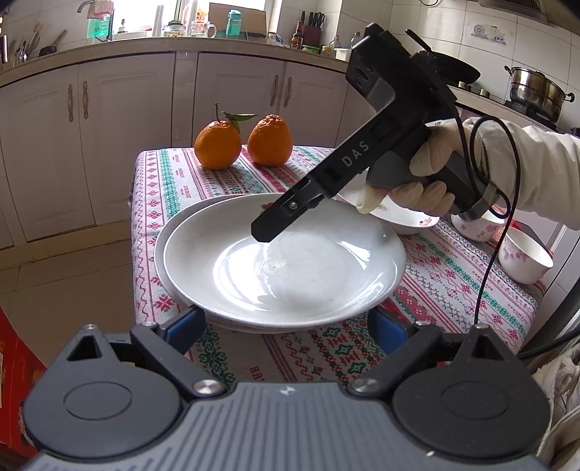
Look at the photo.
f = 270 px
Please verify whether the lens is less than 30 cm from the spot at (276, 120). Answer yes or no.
No
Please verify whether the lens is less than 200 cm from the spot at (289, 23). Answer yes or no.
Yes
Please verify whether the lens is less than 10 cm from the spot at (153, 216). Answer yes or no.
No
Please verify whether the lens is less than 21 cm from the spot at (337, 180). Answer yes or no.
Yes
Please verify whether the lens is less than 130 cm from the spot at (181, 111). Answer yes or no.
Yes
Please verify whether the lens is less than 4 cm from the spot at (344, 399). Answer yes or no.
No
